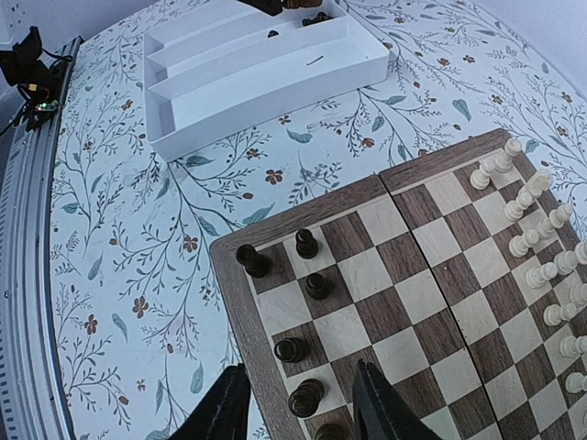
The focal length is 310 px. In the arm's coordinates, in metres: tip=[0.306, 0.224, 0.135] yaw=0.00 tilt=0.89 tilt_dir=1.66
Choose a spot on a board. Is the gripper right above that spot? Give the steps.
Board: pixel (433, 302)
Spot straight below the gripper: (318, 366)
Offset right in the picture ≈ 0.080 m
Offset up in the picture ≈ 0.036 m
Picture right, in the arm's axes = (cos(yaw), sin(yaw)) = (cos(0.00), sin(0.00)) = (1.000, 0.000)
Picture up, in the arm's axes = (-sin(yaw), cos(yaw)) = (0.000, 1.000)
Move = offset right · picture right + offset up · picture up = 0.080 · (1.000, 0.000) + 0.036 · (0.000, 1.000) = (0.080, 0.036) m
Goal = tip + move = (0.306, 0.224) + (0.080, 0.036) = (0.386, 0.260) m
Length of the move = √(0.080² + 0.036²) = 0.088 m
Lined up (within 0.02 m)? 0.088 ≥ 0.02, so no
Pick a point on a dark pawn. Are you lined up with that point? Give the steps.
Dark pawn: pixel (304, 399)
Spot straight below the gripper: (318, 366)
Offset right in the picture ≈ -0.004 m
Offset up in the picture ≈ -0.015 m
Picture right, in the arm's axes = (cos(yaw), sin(yaw)) = (cos(0.00), sin(0.00)) = (1.000, 0.000)
Picture up, in the arm's axes = (-sin(yaw), cos(yaw)) = (0.000, 1.000)
Move = offset right · picture right + offset up · picture up = -0.004 · (1.000, 0.000) + (-0.015) · (0.000, 1.000) = (-0.004, -0.015) m
Goal = tip + move = (0.306, 0.224) + (-0.004, -0.015) = (0.302, 0.209) m
Length of the move = √((-0.004)² + (-0.015)²) = 0.016 m
Lined up (within 0.02 m)? 0.016 < 0.02, so yes
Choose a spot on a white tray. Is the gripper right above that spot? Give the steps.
White tray: pixel (218, 78)
Spot straight below the gripper: (318, 366)
Offset right in the picture ≈ -0.104 m
Offset up in the picture ≈ 0.314 m
Picture right, in the arm's axes = (cos(yaw), sin(yaw)) = (cos(0.00), sin(0.00)) = (1.000, 0.000)
Picture up, in the arm's axes = (-sin(yaw), cos(yaw)) = (0.000, 1.000)
Move = offset right · picture right + offset up · picture up = -0.104 · (1.000, 0.000) + 0.314 · (0.000, 1.000) = (-0.104, 0.314) m
Goal = tip + move = (0.306, 0.224) + (-0.104, 0.314) = (0.202, 0.538) m
Length of the move = √((-0.104)² + 0.314²) = 0.331 m
Lined up (within 0.02 m)? 0.331 ≥ 0.02, so no
